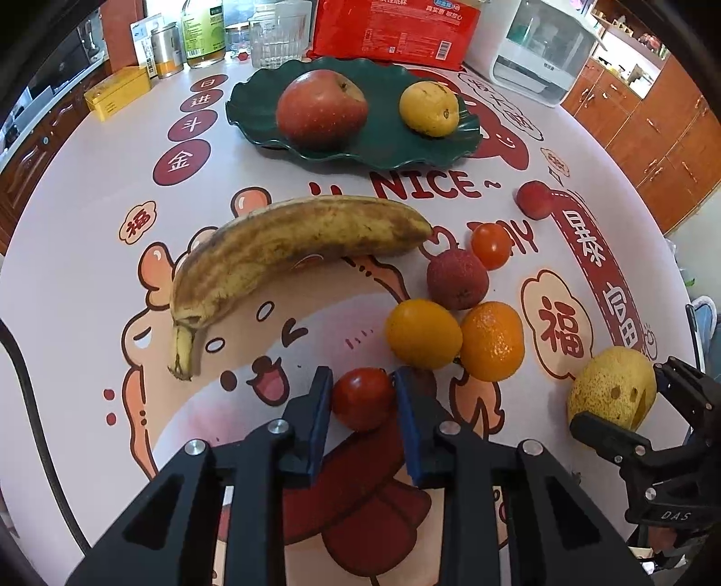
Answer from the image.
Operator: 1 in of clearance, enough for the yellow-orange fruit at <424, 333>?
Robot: no
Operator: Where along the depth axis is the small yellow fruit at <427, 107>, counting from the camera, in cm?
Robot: 18.0 cm
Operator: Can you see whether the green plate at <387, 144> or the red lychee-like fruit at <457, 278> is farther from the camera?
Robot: the green plate
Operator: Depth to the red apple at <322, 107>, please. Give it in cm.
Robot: 14.2 cm
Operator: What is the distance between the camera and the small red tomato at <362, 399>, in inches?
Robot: 4.2 in
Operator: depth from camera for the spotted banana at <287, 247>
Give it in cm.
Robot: 12.3 cm
